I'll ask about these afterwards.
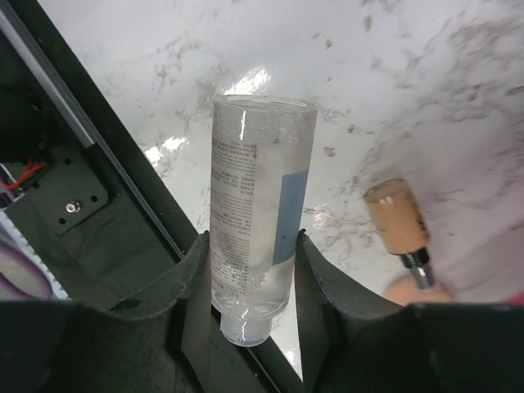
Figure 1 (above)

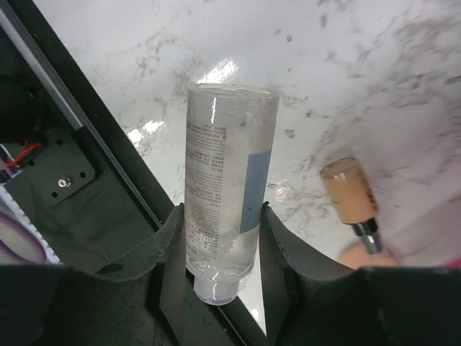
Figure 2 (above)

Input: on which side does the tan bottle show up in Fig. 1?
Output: right
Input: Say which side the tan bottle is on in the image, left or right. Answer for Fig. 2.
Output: right
